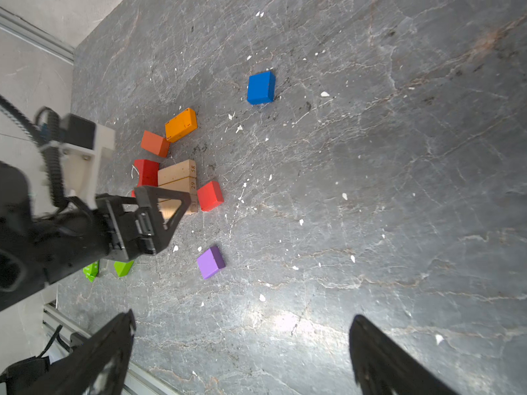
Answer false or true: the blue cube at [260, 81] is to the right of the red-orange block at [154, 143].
true
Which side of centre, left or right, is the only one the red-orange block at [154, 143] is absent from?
right
